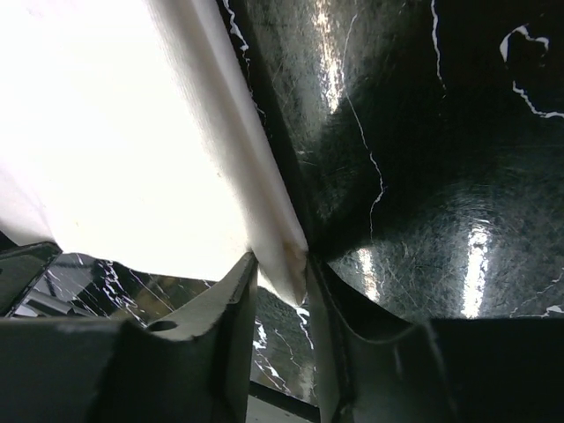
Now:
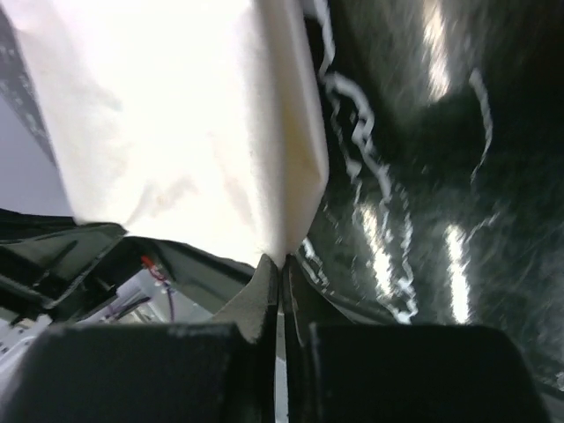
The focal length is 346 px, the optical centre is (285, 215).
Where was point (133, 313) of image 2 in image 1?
hidden
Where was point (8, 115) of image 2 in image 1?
out of view
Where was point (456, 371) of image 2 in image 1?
on the gripper
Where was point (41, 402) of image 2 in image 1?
on the gripper
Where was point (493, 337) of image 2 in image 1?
on the gripper
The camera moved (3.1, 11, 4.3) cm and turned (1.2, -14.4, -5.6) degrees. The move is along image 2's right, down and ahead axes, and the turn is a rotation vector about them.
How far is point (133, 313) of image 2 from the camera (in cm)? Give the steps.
In image 1: hidden, so can't triangulate
Depth ≈ 88.9 cm
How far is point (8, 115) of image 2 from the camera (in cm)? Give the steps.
In image 1: out of view, so can't triangulate
Depth ≈ 63.8 cm
